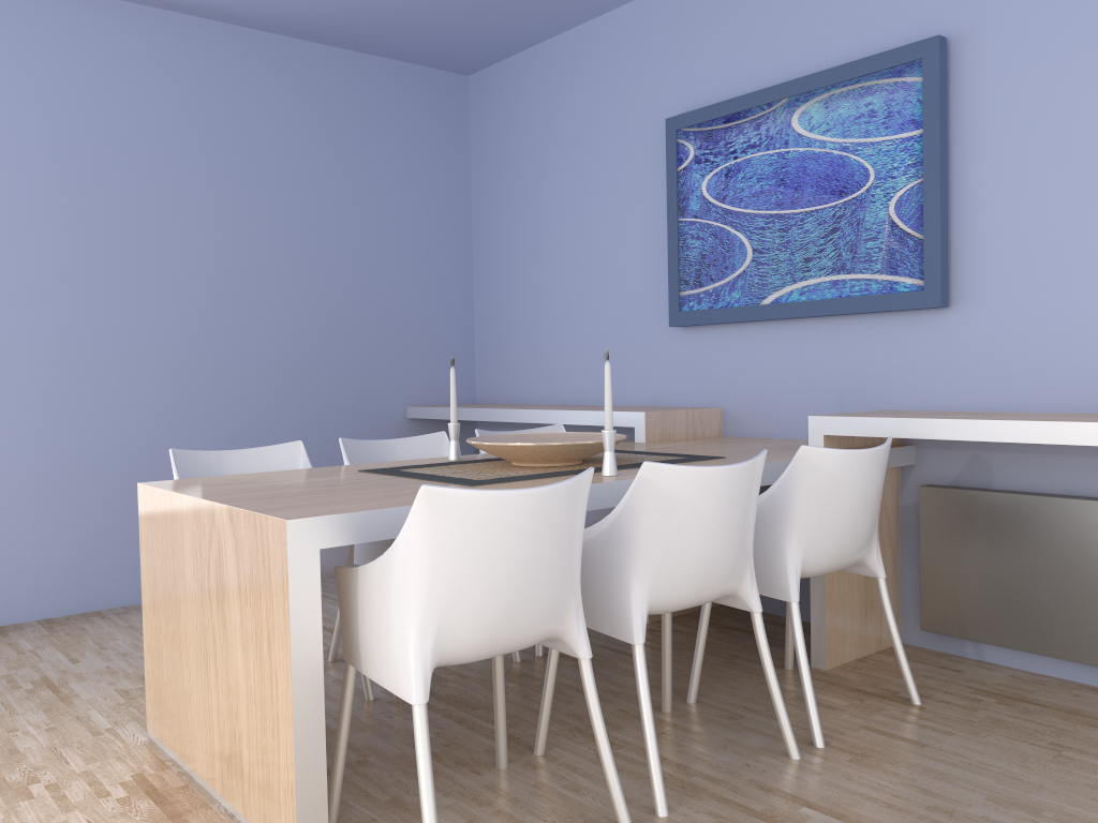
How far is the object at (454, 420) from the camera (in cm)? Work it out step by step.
Edge pixels: (454, 358), (454, 460)
Real size: about 33.9 cm
Size in the image = 460 - 358 = 102 px
Focal length: about 950 px
Distance = focal length * real size / size in the image = 950 * 33.9 / 102 = 315.7 cm
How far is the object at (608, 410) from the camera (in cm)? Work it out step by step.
Edge pixels: (608, 351), (608, 476)
Real size: about 34.0 cm
Size in the image = 476 - 351 = 125 px
Distance = focal length * real size / size in the image = 950 * 34.0 / 125 = 258.4 cm
